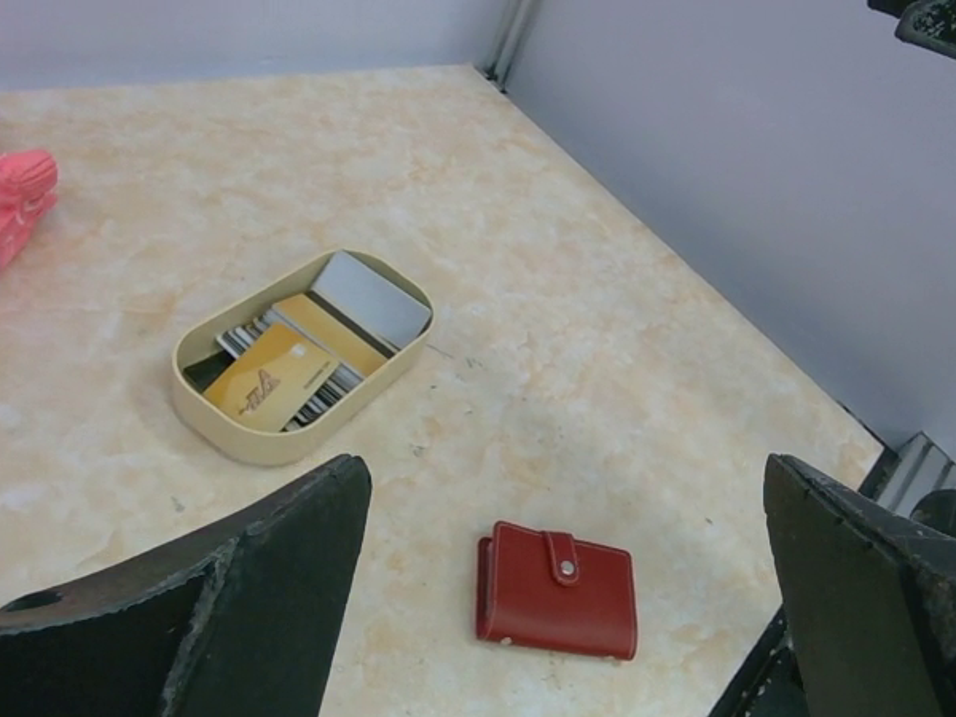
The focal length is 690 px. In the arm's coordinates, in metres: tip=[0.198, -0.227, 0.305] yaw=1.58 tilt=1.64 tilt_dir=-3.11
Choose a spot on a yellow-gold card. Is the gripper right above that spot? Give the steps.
Yellow-gold card: at (282, 367)
Going straight down, the gripper lands: below the picture
Error right in the picture ≈ -0.096 m
Error up in the picture ≈ 0.234 m
Picture right, in the arm's axes = (cos(yaw), sin(yaw)) = (cos(1.58), sin(1.58)) = (-0.009, 1.000)
Picture up, in the arm's axes = (-sin(yaw), cos(yaw)) = (-1.000, -0.009)
Move = error right · picture right + error up · picture up = -0.096 · (-0.009, 1.000) + 0.234 · (-1.000, -0.009) = (-0.233, -0.098) m
Target = tip + move = (0.198, -0.227) + (-0.233, -0.098) = (-0.035, -0.325) m
Distance to move = √((-0.233)² + (-0.098)²) = 0.253 m
Lined up (within 0.02 m)? 0.253 ≥ 0.02, so no
